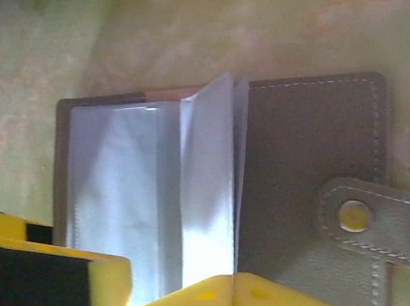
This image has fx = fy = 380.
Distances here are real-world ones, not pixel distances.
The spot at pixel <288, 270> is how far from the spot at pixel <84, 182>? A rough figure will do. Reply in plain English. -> roughly 10 centimetres
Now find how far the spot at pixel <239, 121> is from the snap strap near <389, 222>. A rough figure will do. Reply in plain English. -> Best guess: 6 centimetres.
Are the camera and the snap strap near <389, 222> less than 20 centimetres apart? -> yes
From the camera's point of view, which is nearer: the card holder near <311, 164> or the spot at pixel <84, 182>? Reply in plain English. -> The card holder near <311, 164> is nearer the lens.
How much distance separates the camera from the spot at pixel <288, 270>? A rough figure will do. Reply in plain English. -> I'd say 13 centimetres.
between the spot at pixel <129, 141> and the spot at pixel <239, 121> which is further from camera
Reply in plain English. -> Farther: the spot at pixel <129, 141>
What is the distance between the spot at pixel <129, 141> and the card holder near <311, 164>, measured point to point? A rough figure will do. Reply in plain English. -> It comes to 8 centimetres.
